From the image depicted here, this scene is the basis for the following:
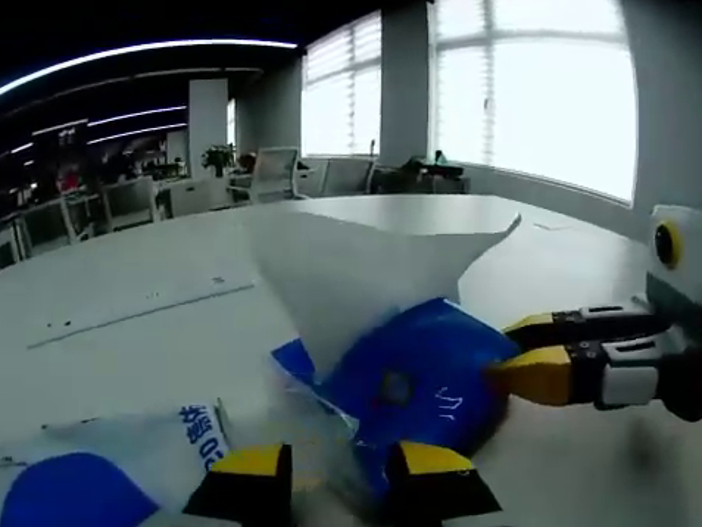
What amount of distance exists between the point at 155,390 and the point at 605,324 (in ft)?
0.982

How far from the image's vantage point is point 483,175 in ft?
6.971

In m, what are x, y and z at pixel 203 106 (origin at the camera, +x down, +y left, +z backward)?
(-2.786, 2.495, -4.438)

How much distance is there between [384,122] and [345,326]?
10.185ft

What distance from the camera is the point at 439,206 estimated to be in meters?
0.965

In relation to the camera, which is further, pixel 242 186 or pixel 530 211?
pixel 242 186

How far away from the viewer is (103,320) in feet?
0.826

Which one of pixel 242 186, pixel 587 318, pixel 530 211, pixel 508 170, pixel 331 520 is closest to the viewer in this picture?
pixel 331 520

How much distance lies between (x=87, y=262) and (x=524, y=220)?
1.196 meters

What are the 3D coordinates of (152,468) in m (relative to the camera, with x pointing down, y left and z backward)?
(0.094, 0.096, -0.100)

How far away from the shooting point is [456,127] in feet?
7.611

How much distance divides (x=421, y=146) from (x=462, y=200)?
1.609m

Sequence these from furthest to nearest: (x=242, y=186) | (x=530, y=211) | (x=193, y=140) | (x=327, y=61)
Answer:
1. (x=193, y=140)
2. (x=327, y=61)
3. (x=242, y=186)
4. (x=530, y=211)

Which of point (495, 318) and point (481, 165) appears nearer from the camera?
point (495, 318)

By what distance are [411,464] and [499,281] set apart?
34.2 cm

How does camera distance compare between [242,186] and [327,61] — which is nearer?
[242,186]

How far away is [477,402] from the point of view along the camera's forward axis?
0.141m

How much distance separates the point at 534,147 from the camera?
178.8 cm

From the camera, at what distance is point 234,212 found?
2.691 feet

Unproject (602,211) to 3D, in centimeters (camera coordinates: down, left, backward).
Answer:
(-37.4, -152.7, -141.1)

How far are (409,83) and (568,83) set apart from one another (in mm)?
1480

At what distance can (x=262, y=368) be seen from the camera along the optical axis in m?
0.206

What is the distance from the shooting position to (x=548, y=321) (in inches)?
6.62
